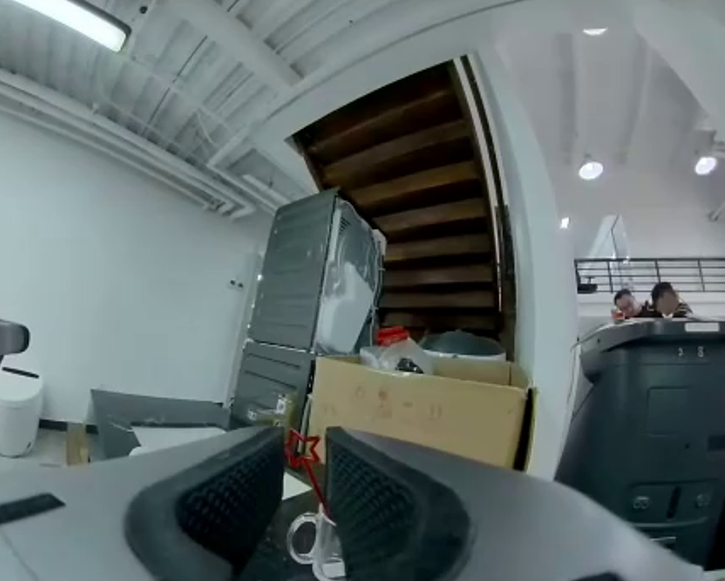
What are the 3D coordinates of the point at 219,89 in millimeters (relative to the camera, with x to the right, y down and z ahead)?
(-1011, -1580, 1501)

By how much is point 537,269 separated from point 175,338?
2.896 metres

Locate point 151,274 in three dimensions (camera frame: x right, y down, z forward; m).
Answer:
(-2.063, -0.186, 2.024)

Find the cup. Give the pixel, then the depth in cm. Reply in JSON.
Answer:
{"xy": [314, 539], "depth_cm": 26.3}

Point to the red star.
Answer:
[306,451]

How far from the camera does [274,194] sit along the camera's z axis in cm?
237.7

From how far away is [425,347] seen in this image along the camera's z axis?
1.533 metres

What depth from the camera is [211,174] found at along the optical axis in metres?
2.266

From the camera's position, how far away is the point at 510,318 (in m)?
2.356

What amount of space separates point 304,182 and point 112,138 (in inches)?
72.04

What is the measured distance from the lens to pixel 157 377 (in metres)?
1.972

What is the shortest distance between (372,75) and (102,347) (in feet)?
9.751

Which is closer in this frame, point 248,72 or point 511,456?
point 511,456

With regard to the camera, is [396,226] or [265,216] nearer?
[396,226]

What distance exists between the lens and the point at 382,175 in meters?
1.957

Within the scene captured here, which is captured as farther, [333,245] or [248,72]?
[248,72]

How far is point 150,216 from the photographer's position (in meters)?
2.021

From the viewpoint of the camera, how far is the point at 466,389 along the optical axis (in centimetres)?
48.9

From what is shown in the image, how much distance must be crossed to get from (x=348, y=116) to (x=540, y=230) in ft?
5.315
